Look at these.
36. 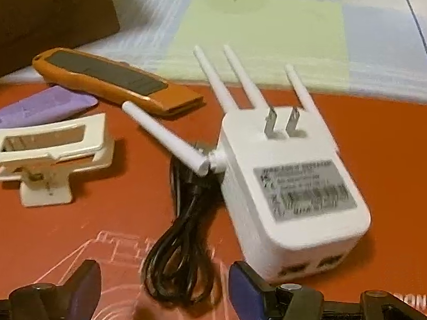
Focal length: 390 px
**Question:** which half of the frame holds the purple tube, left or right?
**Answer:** Left

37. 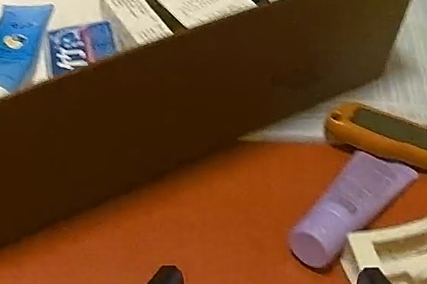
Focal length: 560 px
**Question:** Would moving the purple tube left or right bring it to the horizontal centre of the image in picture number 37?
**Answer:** Left

